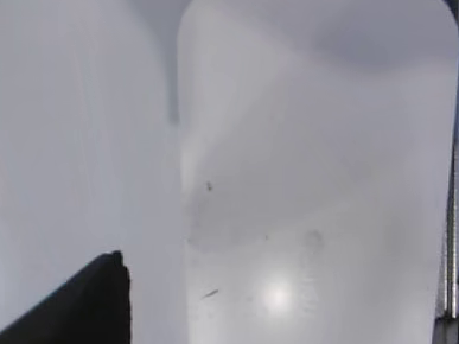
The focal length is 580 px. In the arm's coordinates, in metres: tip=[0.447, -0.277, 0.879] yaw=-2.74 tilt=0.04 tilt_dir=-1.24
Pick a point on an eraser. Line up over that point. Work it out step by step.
Eraser: pixel (317, 211)
Where the gripper would land: (289, 228)
Error right in the picture ≈ 0.007 m
Error up in the picture ≈ 0.004 m
Picture right, in the arm's axes = (cos(yaw), sin(yaw)) = (cos(-2.74), sin(-2.74)) = (-0.920, -0.391)
Picture up, in the arm's axes = (-sin(yaw), cos(yaw)) = (0.391, -0.920)
Move = error right × picture right + error up × picture up = 0.007 × (-0.920, -0.391) + 0.004 × (0.391, -0.920) = (-0.005, -0.006) m
Target = tip + move = (0.447, -0.277) + (-0.005, -0.006) = (0.442, -0.283) m
Length of the move = √((-0.005)² + (-0.006)²) = 0.008 m
Already lined up (within 0.02 m)? 0.008 < 0.02, so yes
